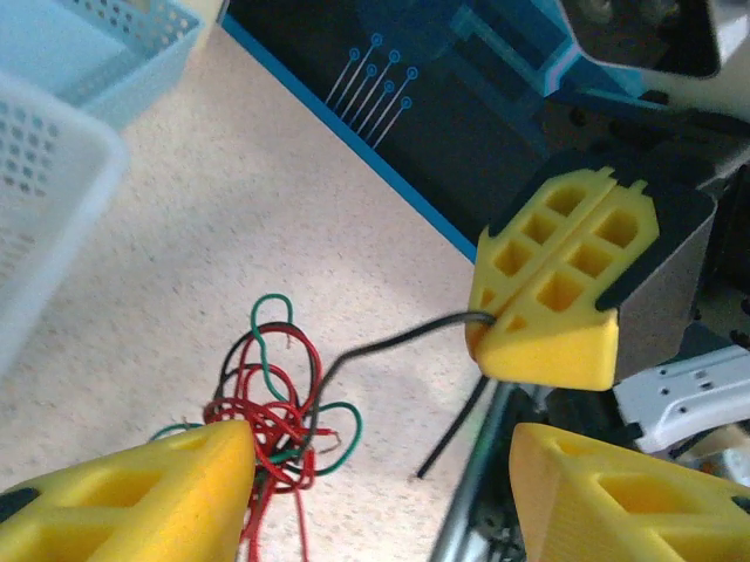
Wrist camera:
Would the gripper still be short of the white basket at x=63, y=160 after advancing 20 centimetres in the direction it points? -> Yes.
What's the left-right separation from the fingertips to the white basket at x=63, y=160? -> 235 millimetres left.
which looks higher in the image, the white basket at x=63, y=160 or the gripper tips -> The white basket at x=63, y=160.
